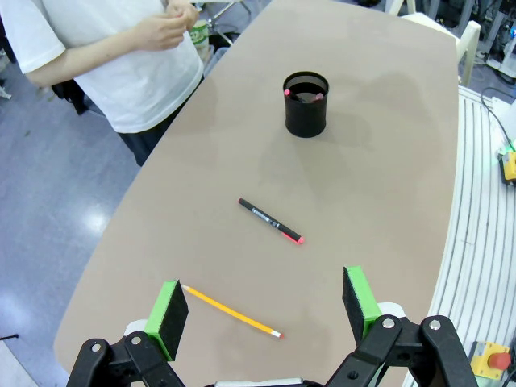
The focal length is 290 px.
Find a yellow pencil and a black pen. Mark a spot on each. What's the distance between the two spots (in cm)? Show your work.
Yellow pencil: pixel (201, 296), depth ≈ 45.1 cm
Black pen: pixel (293, 235), depth ≈ 47.4 cm
Gap in the image plane ≈ 17.8 cm
Depth gap = 47.4 - 45.1 = 2.3 cm
Straight-line distance = √(gap in the image plane² + depth gap²) = √(17.8² + 2.3²) = 17.9 cm
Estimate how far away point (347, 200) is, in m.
0.496
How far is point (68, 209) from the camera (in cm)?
172.9
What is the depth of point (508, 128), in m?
0.634
